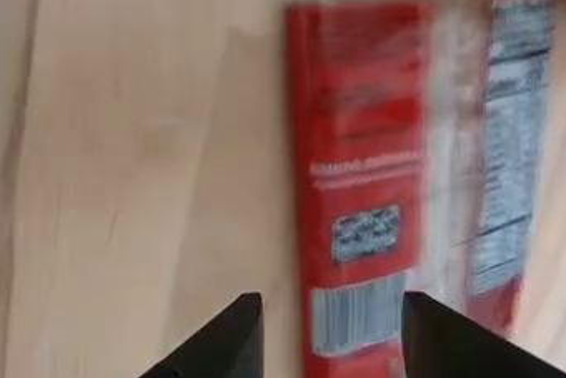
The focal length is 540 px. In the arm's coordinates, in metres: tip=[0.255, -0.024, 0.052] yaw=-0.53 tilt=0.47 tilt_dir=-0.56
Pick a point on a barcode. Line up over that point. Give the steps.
Barcode: pixel (355, 310)
Going straight down, the gripper lands at: (234, 213)
Error right in the picture ≈ 0.043 m
Error up in the picture ≈ -0.043 m
Picture right, in the arm's axes = (cos(yaw), sin(yaw)) = (cos(-0.53), sin(-0.53)) = (0.863, -0.506)
Picture up, in the arm's axes = (-sin(yaw), cos(yaw)) = (0.506, 0.863)
Move = error right * picture right + error up * picture up = 0.043 * (0.863, -0.506) + (-0.043) * (0.506, 0.863) = (0.015, -0.059) m
New position = tip + move = (0.255, -0.024) + (0.015, -0.059) = (0.270, -0.083) m
Distance to move = sqrt(0.015^2 + (-0.059)^2) = 0.061 m
Lined up already (within 0.02 m)? 0.061 >= 0.02, so no
